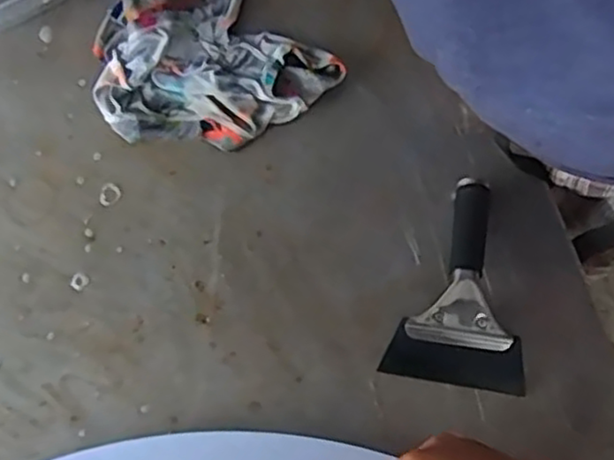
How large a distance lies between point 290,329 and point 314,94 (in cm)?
22.1

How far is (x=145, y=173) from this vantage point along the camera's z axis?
25.51 inches

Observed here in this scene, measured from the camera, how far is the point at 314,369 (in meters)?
0.59

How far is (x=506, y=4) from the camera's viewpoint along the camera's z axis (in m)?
0.34

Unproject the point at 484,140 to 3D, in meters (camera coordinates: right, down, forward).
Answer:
(0.165, -0.081, 0.645)

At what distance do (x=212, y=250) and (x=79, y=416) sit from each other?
17.8 cm

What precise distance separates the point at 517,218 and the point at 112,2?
0.44 meters

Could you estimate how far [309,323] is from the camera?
60.1cm

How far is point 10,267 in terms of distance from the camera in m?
0.63

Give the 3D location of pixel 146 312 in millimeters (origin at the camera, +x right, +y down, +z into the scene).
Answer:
(-139, 73, 612)

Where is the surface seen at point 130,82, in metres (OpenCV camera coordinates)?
(-0.161, -0.134, 0.659)

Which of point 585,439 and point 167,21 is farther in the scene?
point 167,21

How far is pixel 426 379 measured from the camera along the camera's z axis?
58.4cm

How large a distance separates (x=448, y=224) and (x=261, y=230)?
0.552ft

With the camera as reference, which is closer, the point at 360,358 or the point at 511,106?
the point at 511,106

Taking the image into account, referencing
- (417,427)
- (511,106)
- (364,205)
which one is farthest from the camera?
(364,205)

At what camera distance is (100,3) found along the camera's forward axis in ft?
2.27

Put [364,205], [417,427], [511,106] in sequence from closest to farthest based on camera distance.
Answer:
[511,106] < [417,427] < [364,205]

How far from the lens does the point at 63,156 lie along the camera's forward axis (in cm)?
66.1

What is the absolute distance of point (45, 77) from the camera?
0.67 m

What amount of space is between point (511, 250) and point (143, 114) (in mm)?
359

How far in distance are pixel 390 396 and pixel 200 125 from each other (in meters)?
0.30

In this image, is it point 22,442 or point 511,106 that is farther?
point 22,442
